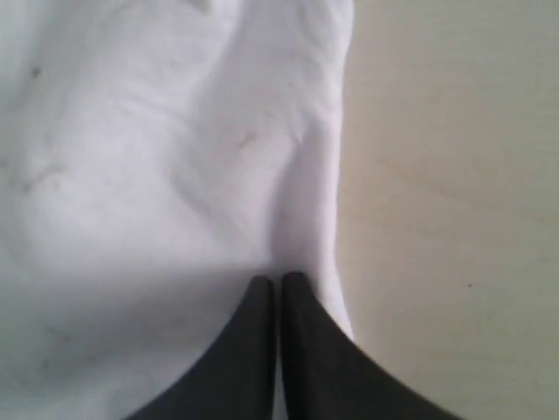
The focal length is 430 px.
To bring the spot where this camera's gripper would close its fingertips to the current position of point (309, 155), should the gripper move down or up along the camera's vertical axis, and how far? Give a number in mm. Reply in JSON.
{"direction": "up", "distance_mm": 44}

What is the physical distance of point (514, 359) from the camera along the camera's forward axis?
11.9cm

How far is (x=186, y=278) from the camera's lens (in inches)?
4.89

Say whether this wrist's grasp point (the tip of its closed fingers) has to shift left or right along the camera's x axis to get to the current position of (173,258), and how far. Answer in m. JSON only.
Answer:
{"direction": "left", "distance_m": 0.032}

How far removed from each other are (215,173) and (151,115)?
24 mm

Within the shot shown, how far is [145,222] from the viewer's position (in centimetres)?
12.4

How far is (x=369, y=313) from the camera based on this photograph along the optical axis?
0.126 metres

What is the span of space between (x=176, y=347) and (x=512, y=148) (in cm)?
10.8

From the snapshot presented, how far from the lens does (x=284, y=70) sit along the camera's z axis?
0.382 feet

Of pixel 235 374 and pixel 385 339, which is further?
pixel 385 339

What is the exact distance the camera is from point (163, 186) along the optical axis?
4.89 inches

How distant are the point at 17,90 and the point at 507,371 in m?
0.159

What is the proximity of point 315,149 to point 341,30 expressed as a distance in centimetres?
3.2

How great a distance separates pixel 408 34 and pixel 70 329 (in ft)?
0.421

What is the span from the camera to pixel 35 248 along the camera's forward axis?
12.6 centimetres

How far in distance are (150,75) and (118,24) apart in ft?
0.051

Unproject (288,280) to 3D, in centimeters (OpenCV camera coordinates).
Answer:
(0.3, 2.3, 11.3)

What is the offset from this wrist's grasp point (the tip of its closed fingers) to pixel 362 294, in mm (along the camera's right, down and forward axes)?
(23, -4, 6)

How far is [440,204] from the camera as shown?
0.119 meters

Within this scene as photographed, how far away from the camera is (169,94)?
121 millimetres

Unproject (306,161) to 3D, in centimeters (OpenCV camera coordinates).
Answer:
(0.8, -0.8, 11.9)

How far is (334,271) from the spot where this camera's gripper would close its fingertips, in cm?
1.9

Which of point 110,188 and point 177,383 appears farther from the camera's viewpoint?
point 110,188

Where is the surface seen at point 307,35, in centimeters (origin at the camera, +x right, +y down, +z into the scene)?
(0.8, -4.2, 11.6)

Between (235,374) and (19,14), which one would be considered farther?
(19,14)
